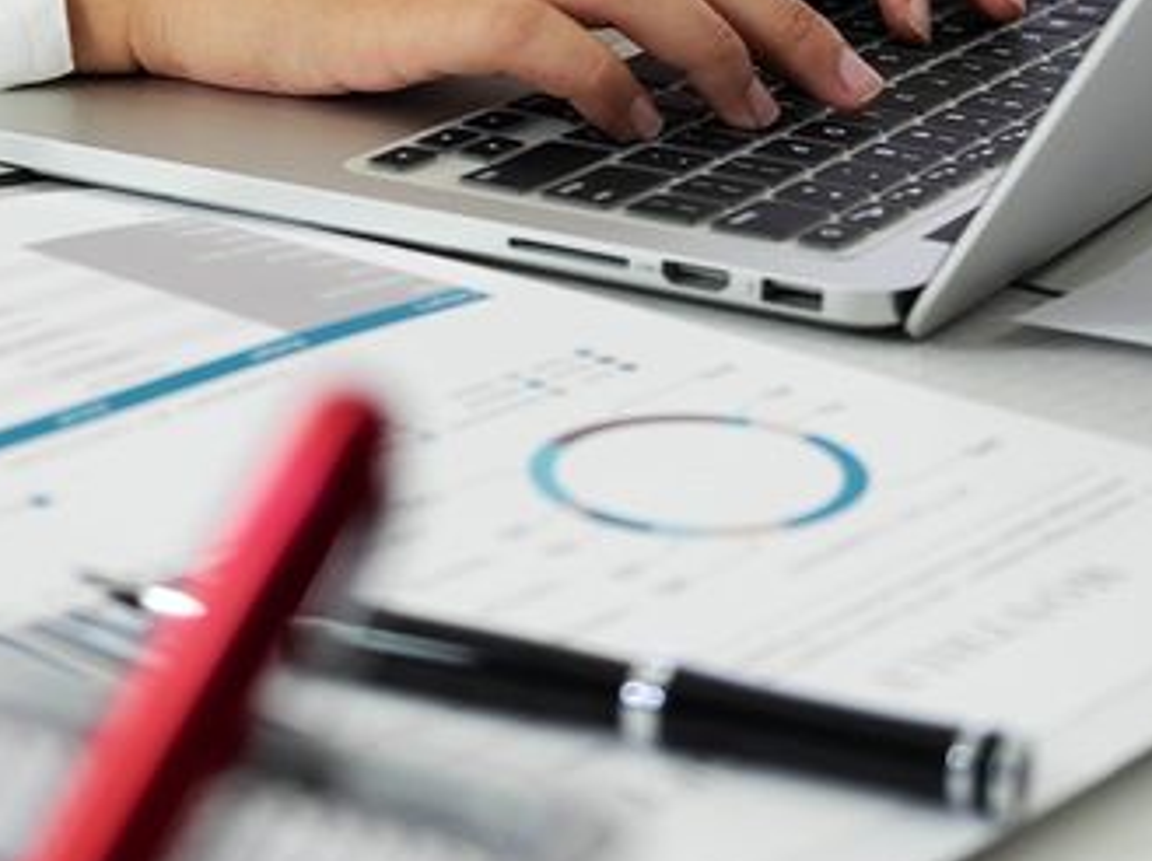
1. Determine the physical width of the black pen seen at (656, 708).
0.012 m
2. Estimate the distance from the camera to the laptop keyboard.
0.995 m
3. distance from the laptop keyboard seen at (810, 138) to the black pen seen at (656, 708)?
0.291 m
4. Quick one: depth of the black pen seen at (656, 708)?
0.718 m
